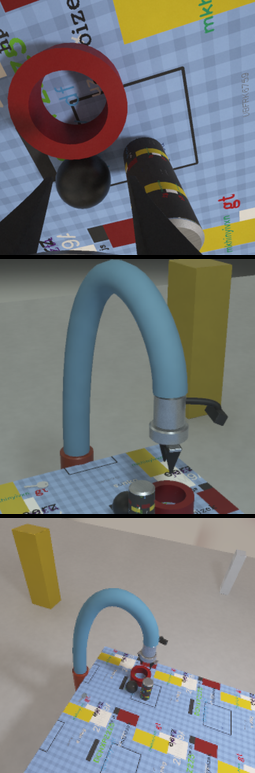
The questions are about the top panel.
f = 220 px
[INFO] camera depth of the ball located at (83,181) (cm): 22.9
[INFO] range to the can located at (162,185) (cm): 19.7
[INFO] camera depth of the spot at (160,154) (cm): 24.8
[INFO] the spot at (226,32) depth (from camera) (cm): 23.7
